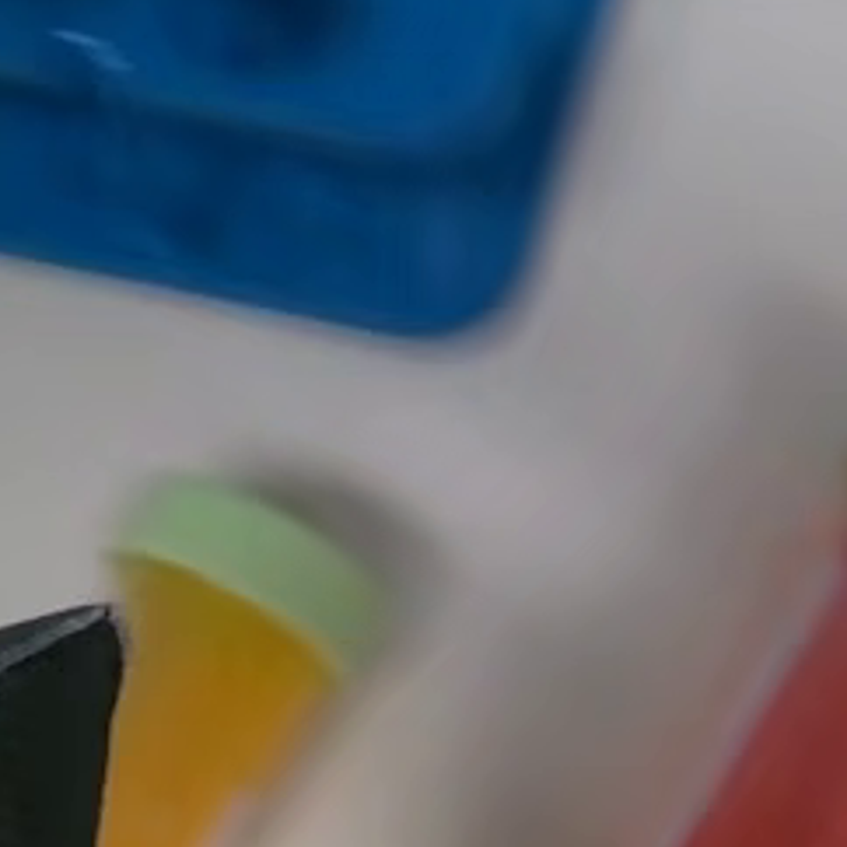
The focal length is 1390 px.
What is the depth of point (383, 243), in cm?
20.2
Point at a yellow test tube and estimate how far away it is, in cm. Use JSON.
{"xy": [253, 614], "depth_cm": 16.6}
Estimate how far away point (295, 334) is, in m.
0.21
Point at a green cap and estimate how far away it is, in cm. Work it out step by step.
Position in the image: (197, 526)
Endpoints: (144, 503), (379, 627)
Span in pixels = √((379 − 144)² + (627 − 503)²) = 266 px
True span ≈ 3.4 cm
Depth = focal length × true span / span in pixels = 1390 × 3.4 / 266 = 17.8 cm
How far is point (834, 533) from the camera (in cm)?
19.3
